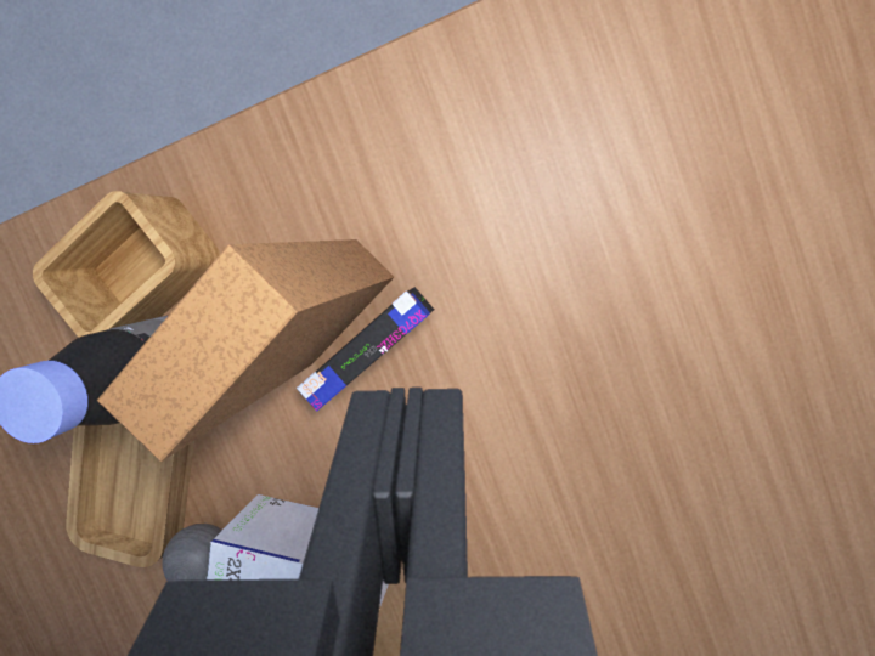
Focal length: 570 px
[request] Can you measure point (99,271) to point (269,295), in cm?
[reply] Approx. 22.2cm
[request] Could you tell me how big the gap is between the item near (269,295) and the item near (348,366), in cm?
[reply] Approx. 0.6cm
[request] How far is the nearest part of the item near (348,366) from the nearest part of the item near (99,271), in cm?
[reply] Approx. 8.5cm
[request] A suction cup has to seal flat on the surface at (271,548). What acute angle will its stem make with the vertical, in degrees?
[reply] Approx. 90 degrees
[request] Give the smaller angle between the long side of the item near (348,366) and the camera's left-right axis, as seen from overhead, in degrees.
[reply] Approx. 41 degrees
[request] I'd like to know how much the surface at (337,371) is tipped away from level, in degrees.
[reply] Approx. 0 degrees
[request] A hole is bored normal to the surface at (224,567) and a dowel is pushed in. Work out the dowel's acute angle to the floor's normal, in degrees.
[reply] Approx. 0 degrees
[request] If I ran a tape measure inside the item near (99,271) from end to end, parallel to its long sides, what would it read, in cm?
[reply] Approx. 6.3cm
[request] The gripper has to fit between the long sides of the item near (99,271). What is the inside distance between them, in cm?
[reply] Approx. 4.0cm
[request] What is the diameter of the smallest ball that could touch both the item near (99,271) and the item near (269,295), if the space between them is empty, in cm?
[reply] Approx. 5.0cm
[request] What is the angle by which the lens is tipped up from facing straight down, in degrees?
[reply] Approx. 12 degrees
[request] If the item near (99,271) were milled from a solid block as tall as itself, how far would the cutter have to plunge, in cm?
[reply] Approx. 4.1cm
